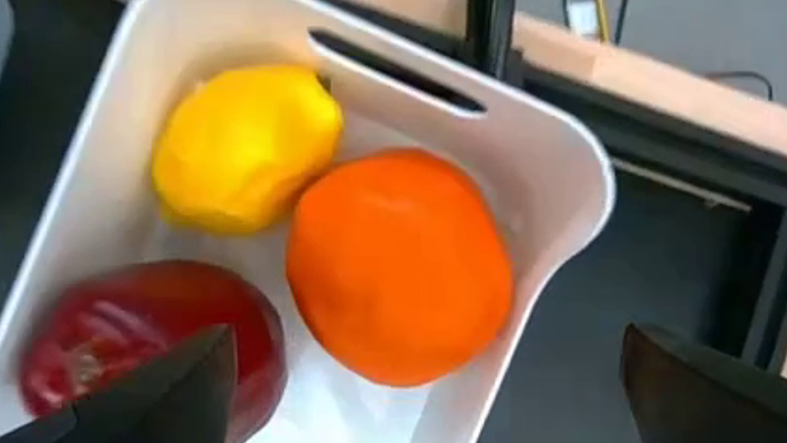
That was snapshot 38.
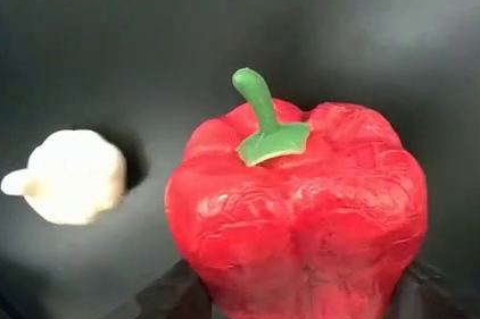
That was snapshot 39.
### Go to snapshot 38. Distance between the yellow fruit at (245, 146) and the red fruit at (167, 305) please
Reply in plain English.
Straight line: 2.1 inches.

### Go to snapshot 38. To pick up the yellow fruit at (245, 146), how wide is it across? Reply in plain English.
I'd put it at 2.3 inches.

